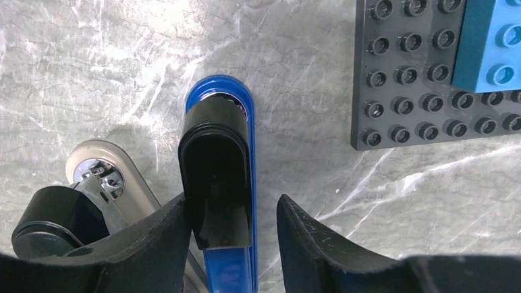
Q: How far is the light blue brick from my fingertips?
1: 21 centimeters
2: 8 centimeters
3: 13 centimeters
A: 3
